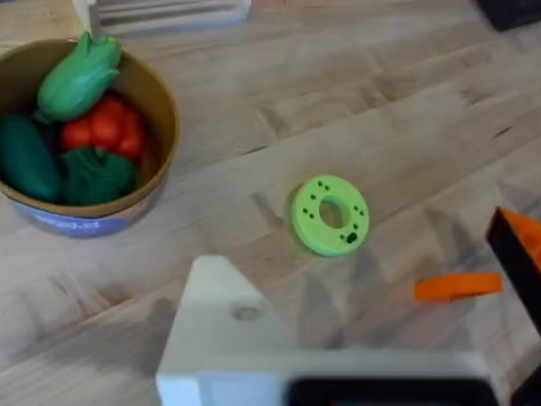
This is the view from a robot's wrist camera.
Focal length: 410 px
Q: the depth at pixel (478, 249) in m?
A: 0.513 metres
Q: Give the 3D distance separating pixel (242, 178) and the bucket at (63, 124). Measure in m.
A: 0.171 metres
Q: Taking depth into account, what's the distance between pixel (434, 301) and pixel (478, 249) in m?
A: 0.108 metres
